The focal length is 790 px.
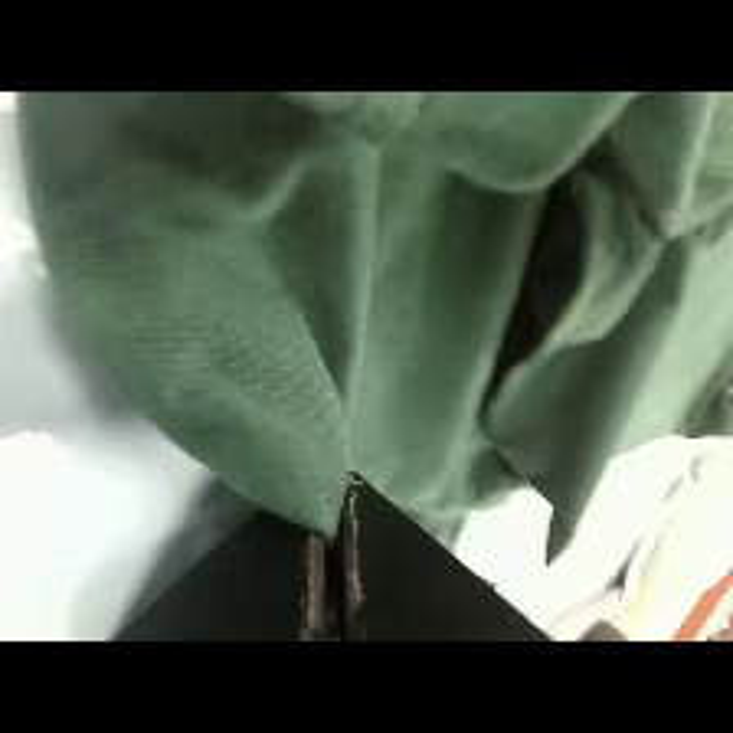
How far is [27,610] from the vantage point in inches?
6.57

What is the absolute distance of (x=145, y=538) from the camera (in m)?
0.18

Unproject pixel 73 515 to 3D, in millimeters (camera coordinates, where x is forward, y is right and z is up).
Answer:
(163, -56, -28)

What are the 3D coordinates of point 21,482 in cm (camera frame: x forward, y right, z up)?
(14.9, -6.1, -2.0)

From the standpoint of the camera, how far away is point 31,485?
0.15m

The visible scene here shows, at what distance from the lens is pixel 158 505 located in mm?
181

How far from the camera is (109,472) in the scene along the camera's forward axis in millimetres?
164

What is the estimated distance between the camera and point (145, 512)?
0.587ft

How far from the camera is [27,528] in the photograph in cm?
15.6

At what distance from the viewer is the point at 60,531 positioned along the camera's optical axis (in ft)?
0.53

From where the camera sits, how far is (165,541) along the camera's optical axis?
0.19 m
